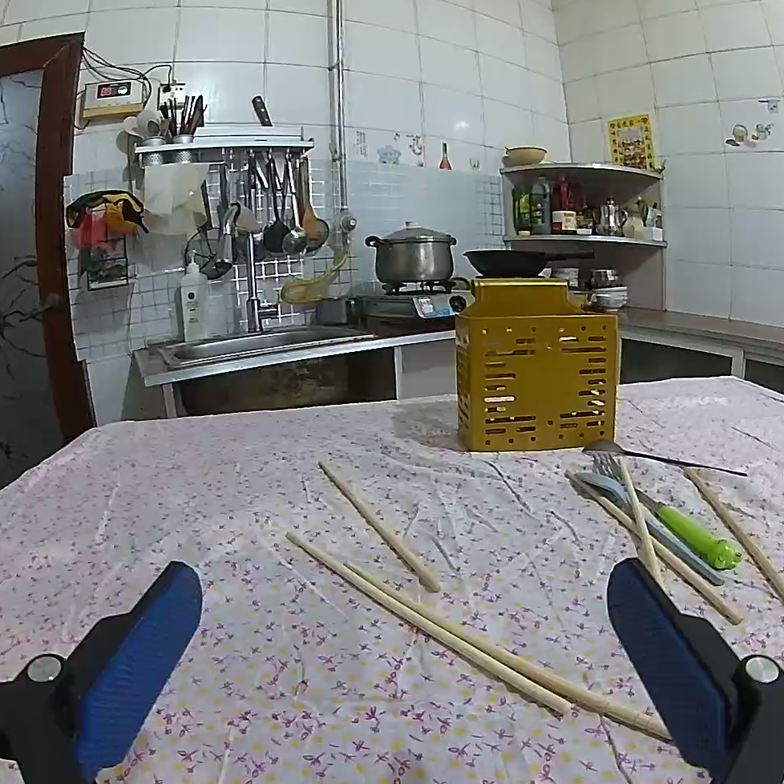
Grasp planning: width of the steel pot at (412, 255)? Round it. 23 cm
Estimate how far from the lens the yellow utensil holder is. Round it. 45 cm
